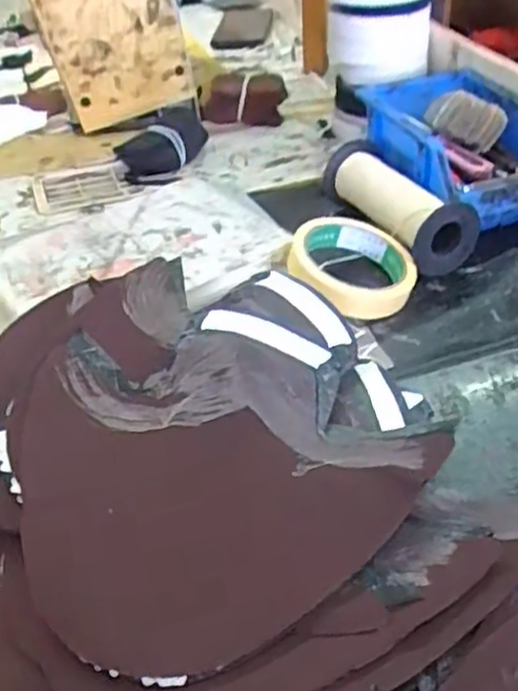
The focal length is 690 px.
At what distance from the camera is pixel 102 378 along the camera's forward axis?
1.207 feet

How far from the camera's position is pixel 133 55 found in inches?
30.29

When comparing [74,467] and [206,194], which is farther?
[206,194]

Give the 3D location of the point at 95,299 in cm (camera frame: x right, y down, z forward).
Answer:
(-9.8, -2.7, 42.7)

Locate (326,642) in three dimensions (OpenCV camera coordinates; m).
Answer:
(0.027, 0.119, 0.265)

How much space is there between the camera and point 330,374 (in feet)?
1.190

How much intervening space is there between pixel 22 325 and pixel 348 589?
9.96 inches

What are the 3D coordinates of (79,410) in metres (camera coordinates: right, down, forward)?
(-0.090, 0.033, 0.350)

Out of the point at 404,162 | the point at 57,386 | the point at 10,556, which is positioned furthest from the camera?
the point at 404,162

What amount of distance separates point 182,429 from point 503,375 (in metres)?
0.210

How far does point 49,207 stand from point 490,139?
1.359ft

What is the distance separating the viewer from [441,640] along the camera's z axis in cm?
26.0

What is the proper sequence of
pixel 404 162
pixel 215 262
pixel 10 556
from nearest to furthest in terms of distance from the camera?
pixel 10 556 → pixel 215 262 → pixel 404 162

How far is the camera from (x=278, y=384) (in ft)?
1.158

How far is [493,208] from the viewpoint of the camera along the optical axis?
571mm

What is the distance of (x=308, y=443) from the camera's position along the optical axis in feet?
1.088

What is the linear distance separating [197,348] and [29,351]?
0.099 meters

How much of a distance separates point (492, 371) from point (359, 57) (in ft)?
1.507

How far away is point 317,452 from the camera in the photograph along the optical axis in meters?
0.327

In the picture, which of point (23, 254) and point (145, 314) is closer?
point (145, 314)

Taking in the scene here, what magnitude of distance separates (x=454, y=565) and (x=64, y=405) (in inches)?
8.13

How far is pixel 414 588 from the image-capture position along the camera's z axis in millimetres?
277
